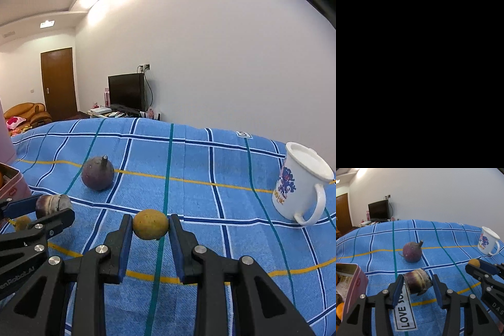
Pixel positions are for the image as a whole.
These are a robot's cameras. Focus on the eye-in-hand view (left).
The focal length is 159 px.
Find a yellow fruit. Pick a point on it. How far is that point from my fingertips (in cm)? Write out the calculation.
Where the fingertips would meet: pixel (150, 221), depth ≈ 12.9 cm
Yellow fruit: pixel (151, 223), depth ≈ 10.8 cm
Ahead = object depth − fingertip depth = 10.8 − 12.9 = -2.1 cm
Right of the fingertips ≈ 0.0 cm
Down from the fingertips ≈ -0.4 cm
Total distance = √(ahead² + right² + down²) = √((-2.1)² + 0.0² + (-0.4)²) = 2.1 cm
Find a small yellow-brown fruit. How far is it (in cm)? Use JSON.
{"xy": [22, 223], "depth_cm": 15.1}
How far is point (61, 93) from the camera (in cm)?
328.7
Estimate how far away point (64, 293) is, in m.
0.053
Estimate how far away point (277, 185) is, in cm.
19.2
